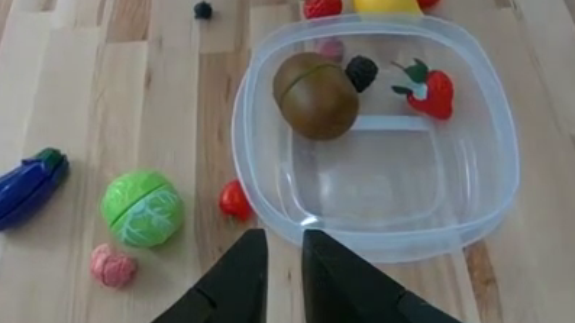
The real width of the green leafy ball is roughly forty-six millimetres.
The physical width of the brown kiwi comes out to forty-nine millimetres.
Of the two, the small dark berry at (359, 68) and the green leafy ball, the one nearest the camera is the green leafy ball.
